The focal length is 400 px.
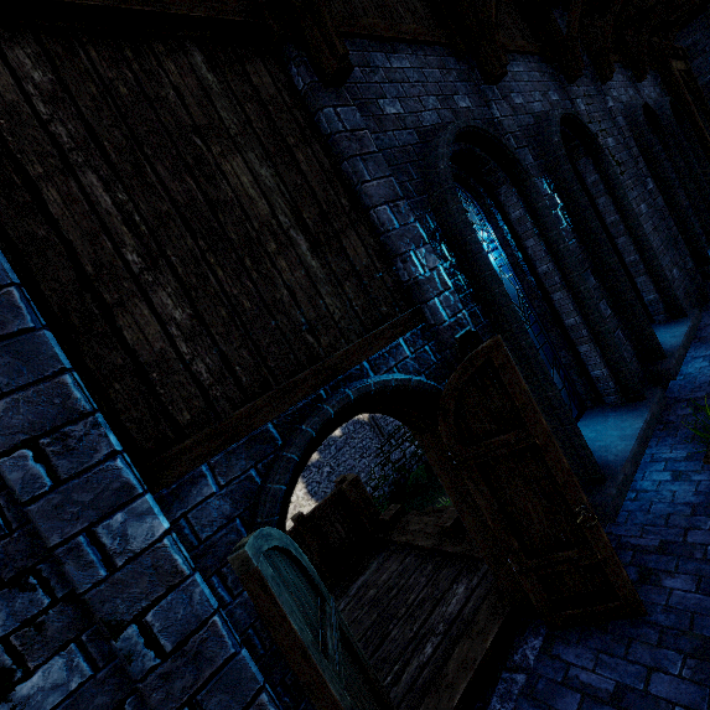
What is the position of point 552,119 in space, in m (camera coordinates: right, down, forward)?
(3.01, -3.60, 5.87)

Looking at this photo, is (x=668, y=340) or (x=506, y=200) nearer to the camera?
(x=506, y=200)

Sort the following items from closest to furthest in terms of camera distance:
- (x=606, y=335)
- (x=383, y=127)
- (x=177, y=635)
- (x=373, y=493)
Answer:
(x=177, y=635)
(x=383, y=127)
(x=606, y=335)
(x=373, y=493)

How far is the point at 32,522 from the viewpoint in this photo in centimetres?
187

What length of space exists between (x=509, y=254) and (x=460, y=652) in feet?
15.2

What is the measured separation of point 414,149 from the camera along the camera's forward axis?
416cm

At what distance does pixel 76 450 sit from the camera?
1.99 m

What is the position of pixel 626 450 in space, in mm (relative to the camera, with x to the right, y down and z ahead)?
(3052, 1064, 4332)

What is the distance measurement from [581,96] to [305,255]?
306 inches

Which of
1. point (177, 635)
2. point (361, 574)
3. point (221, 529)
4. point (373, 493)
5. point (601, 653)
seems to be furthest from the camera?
point (373, 493)

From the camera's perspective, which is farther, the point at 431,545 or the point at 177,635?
the point at 431,545

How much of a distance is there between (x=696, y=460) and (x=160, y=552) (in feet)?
18.2

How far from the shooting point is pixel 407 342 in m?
3.55

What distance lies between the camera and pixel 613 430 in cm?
475

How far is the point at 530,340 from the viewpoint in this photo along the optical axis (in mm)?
3942

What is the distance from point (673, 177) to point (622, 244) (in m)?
5.02

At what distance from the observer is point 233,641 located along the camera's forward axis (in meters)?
2.13

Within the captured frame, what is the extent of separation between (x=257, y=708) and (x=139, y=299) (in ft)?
7.66

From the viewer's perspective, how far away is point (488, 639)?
375 centimetres

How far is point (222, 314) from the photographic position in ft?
8.80

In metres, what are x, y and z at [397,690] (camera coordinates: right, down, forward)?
(0.42, 3.27, 3.89)

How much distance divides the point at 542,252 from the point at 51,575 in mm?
5462
